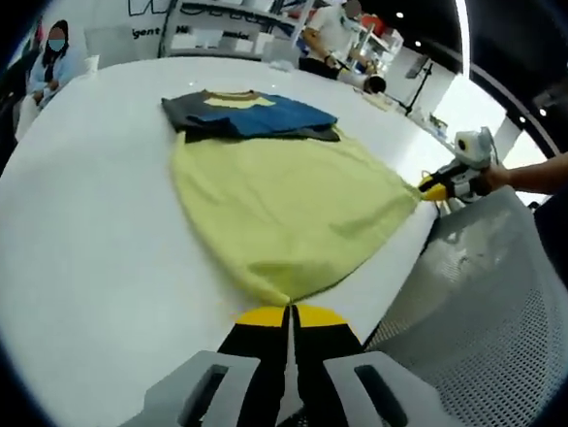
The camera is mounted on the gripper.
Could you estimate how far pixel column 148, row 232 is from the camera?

5.4 inches

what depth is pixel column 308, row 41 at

45.3 inches

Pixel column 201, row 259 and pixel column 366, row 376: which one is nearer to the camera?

pixel column 366, row 376

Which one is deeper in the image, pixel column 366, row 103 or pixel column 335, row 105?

pixel column 366, row 103

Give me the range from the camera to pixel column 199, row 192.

7.0 inches

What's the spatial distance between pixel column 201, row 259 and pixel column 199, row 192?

2.6 inches

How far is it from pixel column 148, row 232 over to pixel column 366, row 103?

50.3 inches

